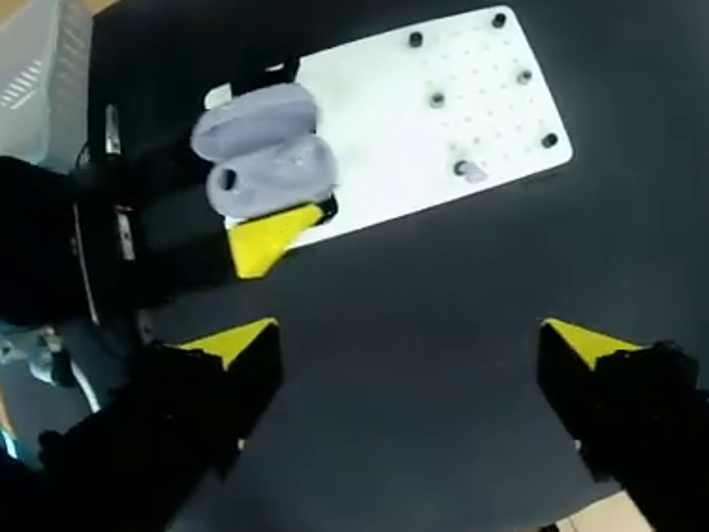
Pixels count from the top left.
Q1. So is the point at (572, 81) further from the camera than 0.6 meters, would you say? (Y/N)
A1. N

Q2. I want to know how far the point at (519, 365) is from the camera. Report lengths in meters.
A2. 0.305 meters

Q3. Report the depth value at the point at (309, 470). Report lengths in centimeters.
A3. 33.0 centimeters

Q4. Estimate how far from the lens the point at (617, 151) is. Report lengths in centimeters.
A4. 28.5 centimeters

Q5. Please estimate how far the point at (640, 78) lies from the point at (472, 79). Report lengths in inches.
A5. 6.9 inches

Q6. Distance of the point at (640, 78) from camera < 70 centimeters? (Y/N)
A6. Y

